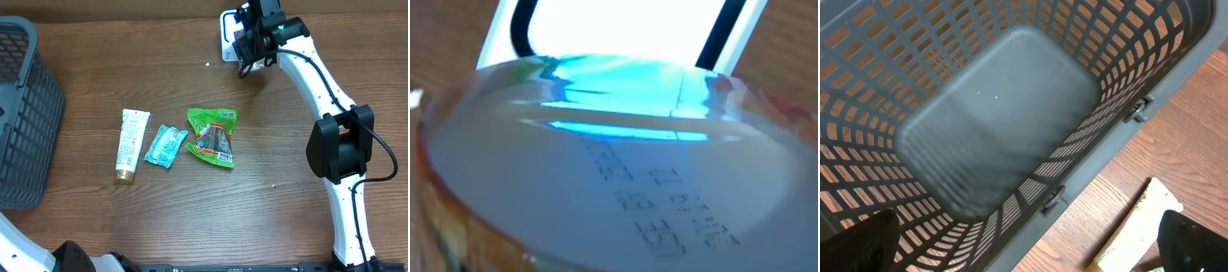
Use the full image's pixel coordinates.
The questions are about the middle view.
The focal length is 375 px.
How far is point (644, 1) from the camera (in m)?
0.130
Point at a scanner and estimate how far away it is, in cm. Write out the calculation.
Position in the image: (640, 0)
Edge pixels: (496, 8), (763, 8)
Size in pixels = 763 - 496 = 267 px
Real size ≈ 9.4 cm
Distance = focal length * real size / size in pixels = 375 * 9.4 / 267 = 13.2 cm
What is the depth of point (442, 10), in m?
0.202
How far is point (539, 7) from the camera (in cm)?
13.3
